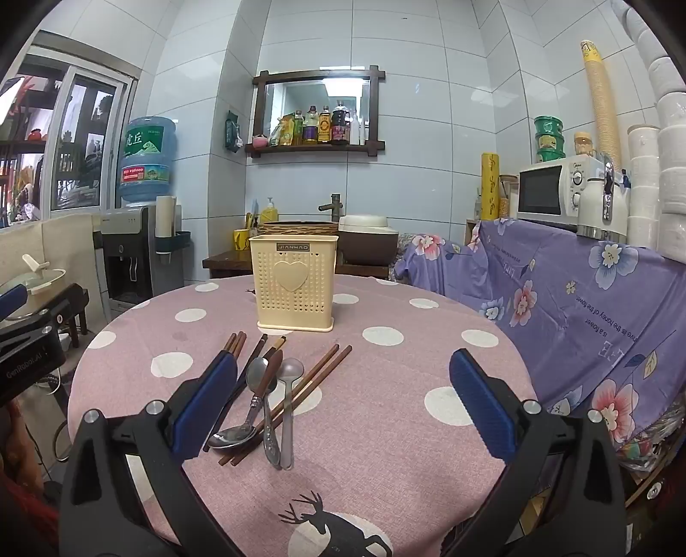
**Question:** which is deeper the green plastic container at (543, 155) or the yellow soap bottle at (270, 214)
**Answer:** the yellow soap bottle

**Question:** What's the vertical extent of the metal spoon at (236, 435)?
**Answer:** 2.1 centimeters

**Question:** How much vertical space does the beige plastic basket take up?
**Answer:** 15.0 centimeters

